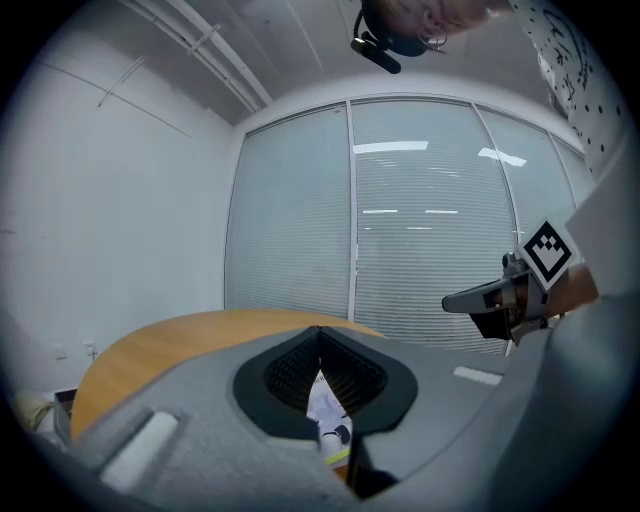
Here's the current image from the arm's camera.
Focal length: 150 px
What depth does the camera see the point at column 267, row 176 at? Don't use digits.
one hundred fifteen centimetres
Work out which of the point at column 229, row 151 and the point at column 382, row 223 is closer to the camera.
the point at column 382, row 223
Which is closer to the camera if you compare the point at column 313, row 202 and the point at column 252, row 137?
the point at column 313, row 202
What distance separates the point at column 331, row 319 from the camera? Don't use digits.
seventy-seven centimetres
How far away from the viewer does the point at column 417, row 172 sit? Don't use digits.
seventy-eight centimetres
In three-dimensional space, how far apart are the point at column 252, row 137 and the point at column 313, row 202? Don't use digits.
one hundred sixteen centimetres
